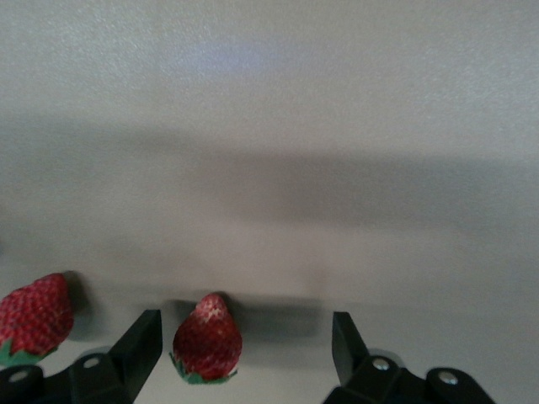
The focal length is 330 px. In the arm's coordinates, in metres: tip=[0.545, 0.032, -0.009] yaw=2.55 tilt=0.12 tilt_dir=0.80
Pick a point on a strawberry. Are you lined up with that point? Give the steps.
Strawberry: pixel (208, 341)
Spot straight below the gripper: (250, 321)
Error right in the picture: about -0.016 m
Error up in the picture: about 0.005 m (as if seen from straight overhead; perspective puts the point's pixel below the landing spot)
Picture right, in the arm's axes = (cos(yaw), sin(yaw)) = (cos(2.55), sin(2.55)) = (-0.830, 0.558)
Picture up, in the arm's axes = (-sin(yaw), cos(yaw)) = (-0.558, -0.830)
Move = error right * picture right + error up * picture up = -0.016 * (-0.830, 0.558) + 0.005 * (-0.558, -0.830) = (0.010, -0.013) m
New position = tip + move = (0.545, 0.032) + (0.010, -0.013) = (0.555, 0.019) m
Length of the move = sqrt(0.010^2 + (-0.013)^2) = 0.016 m
Lined up (within 0.02 m)? 0.016 < 0.02, so yes
